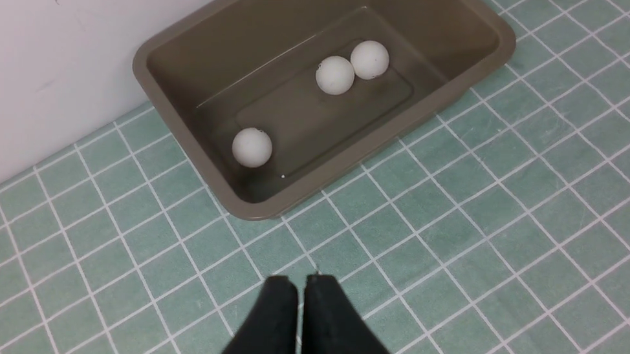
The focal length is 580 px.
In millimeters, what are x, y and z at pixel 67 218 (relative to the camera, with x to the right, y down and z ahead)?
(-252, 43, 585)

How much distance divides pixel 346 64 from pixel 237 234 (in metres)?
0.205

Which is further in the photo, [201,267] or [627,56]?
[627,56]

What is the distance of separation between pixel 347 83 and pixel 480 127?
0.143 m

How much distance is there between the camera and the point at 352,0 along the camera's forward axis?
2.156ft

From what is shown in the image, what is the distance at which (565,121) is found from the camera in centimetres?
60.1

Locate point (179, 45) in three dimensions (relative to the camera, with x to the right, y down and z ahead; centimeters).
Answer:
(-13.2, -12.8, 56.3)

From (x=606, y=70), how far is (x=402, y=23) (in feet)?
0.710

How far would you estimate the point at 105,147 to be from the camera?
620mm

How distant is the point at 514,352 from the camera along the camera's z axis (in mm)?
497

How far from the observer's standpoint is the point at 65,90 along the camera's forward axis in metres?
0.565

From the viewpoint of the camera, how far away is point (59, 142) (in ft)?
2.018

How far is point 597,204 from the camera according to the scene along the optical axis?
55.6 centimetres

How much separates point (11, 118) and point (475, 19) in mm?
451

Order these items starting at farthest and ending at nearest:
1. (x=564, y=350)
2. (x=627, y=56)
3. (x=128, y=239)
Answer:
(x=627, y=56), (x=128, y=239), (x=564, y=350)

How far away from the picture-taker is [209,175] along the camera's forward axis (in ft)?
1.603

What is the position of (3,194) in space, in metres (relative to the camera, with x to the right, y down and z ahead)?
(-0.329, 0.018, 0.604)

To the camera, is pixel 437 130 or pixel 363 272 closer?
pixel 363 272

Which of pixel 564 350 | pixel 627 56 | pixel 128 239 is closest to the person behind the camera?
pixel 564 350

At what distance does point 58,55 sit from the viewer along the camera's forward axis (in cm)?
52.9

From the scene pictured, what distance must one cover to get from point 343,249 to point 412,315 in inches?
3.36

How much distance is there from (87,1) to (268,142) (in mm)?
207

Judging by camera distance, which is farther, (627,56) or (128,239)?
(627,56)
